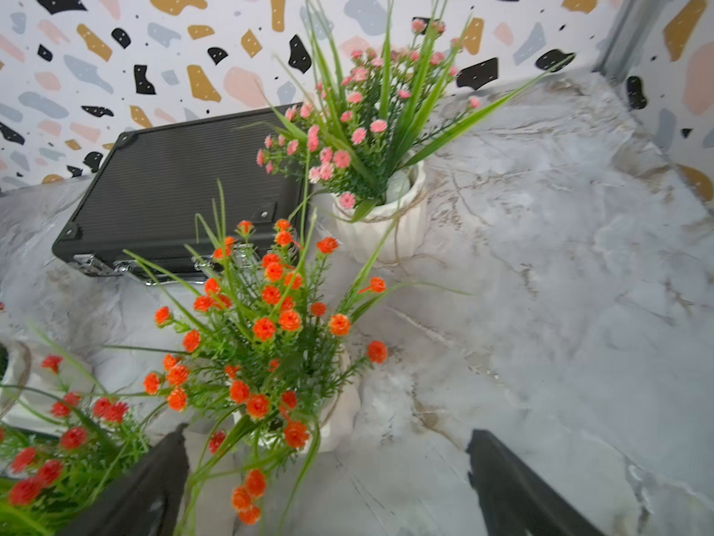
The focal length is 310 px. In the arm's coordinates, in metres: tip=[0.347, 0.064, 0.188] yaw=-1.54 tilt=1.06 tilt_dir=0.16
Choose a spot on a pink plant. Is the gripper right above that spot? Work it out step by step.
Pink plant: at (346, 201)
Spot straight below the gripper: (382, 474)
Gap right in the picture ≈ 0.001 m
Gap up in the picture ≈ 0.134 m
Picture right, in the arm's axes = (cos(yaw), sin(yaw)) = (cos(-1.54), sin(-1.54)) = (0.031, -1.000)
Picture up, in the arm's axes = (-sin(yaw), cos(yaw)) = (1.000, 0.031)
Move = gap right × picture right + gap up × picture up = 0.001 × (0.031, -1.000) + 0.134 × (1.000, 0.031) = (0.134, 0.003) m
Target = tip + move = (0.347, 0.064) + (0.134, 0.003) = (0.481, 0.067) m
Distance to move = √(0.134² + 0.003²) = 0.134 m
Lined up (within 0.02 m)? 0.134 ≥ 0.02, so no
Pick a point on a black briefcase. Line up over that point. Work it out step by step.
Black briefcase: at (154, 184)
Spot straight below the gripper: (382, 474)
Gap right in the picture ≈ -0.244 m
Gap up in the picture ≈ 0.278 m
Picture right, in the arm's axes = (cos(yaw), sin(yaw)) = (cos(-1.54), sin(-1.54)) = (0.031, -1.000)
Picture up, in the arm's axes = (-sin(yaw), cos(yaw)) = (1.000, 0.031)
Move = gap right × picture right + gap up × picture up = -0.244 × (0.031, -1.000) + 0.278 × (1.000, 0.031) = (0.270, 0.253) m
Target = tip + move = (0.347, 0.064) + (0.270, 0.253) = (0.617, 0.317) m
Distance to move = √(0.270² + 0.253²) = 0.370 m
Lined up to begin with (within 0.02 m)? 0.370 ≥ 0.02, so no
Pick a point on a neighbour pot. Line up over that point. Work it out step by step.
Neighbour pot: at (361, 235)
Spot straight below the gripper: (382, 474)
Gap right in the picture ≈ 0.001 m
Gap up in the picture ≈ 0.174 m
Picture right, in the arm's axes = (cos(yaw), sin(yaw)) = (cos(-1.54), sin(-1.54)) = (0.031, -1.000)
Picture up, in the arm's axes = (-sin(yaw), cos(yaw)) = (1.000, 0.031)
Move = gap right × picture right + gap up × picture up = 0.001 × (0.031, -1.000) + 0.174 × (1.000, 0.031) = (0.174, 0.004) m
Target = tip + move = (0.347, 0.064) + (0.174, 0.004) = (0.521, 0.068) m
Distance to move = √(0.174² + 0.004²) = 0.174 m
Lined up to begin with (within 0.02 m)? 0.174 ≥ 0.02, so no
